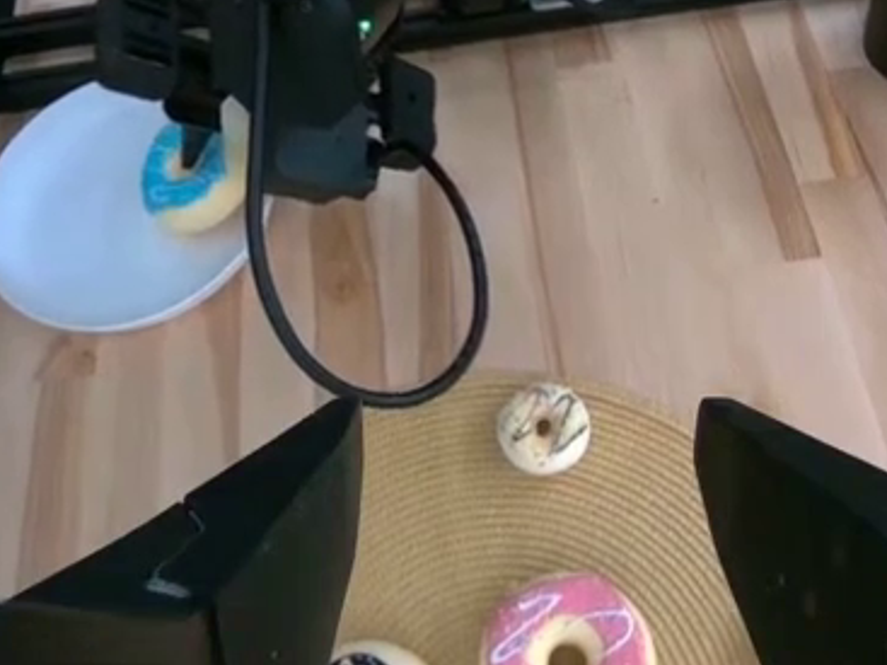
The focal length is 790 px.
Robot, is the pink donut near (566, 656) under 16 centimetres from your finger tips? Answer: no
